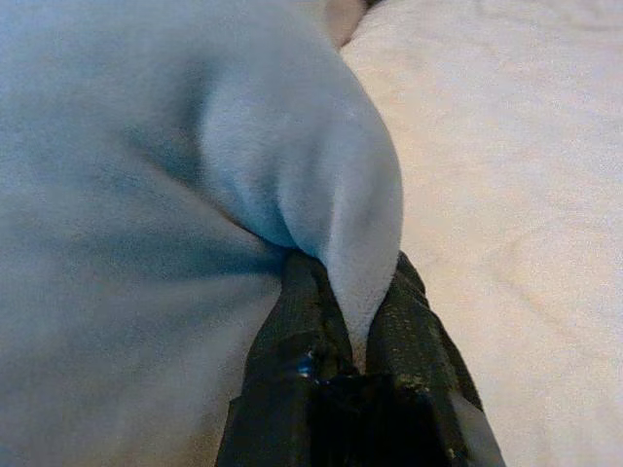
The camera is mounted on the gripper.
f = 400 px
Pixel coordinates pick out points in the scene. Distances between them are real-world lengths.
**Question:** Based on this photo, what's the distance between the spot at pixel (344, 125) and the spot at pixel (330, 112)?
**Answer:** 4 millimeters.

**Question:** Based on this photo, what's the distance between the spot at pixel (512, 113) and the spot at pixel (476, 258)?
A: 837 millimeters B: 488 millimeters C: 166 millimeters D: 285 millimeters
**Answer:** D

**Question:** Based on this photo, what's the distance between the spot at pixel (336, 96) and the spot at pixel (90, 293)?
A: 38 millimeters B: 64 millimeters C: 107 millimeters
**Answer:** B

**Question:** I'd like the distance from the camera to the spot at pixel (336, 96).
A: 28 millimeters B: 83 millimeters C: 49 millimeters D: 142 millimeters
**Answer:** B

**Question:** Please compare the spot at pixel (330, 112) and the spot at pixel (512, 113) and say which is nearer to the camera.
A: the spot at pixel (512, 113) B: the spot at pixel (330, 112)
**Answer:** B

**Question:** When you look at this picture and think about how far things are from the camera, which would you say is nearer, the spot at pixel (476, 258) or the spot at pixel (90, 293)?
A: the spot at pixel (90, 293) B: the spot at pixel (476, 258)
**Answer:** A

**Question:** How far is the spot at pixel (344, 125) from where the picture was taken?
A: 163 millimeters B: 81 millimeters
**Answer:** B

**Question:** depth from camera for the spot at pixel (105, 383)
A: 268 millimeters B: 143 millimeters C: 76 millimeters D: 504 millimeters
**Answer:** C

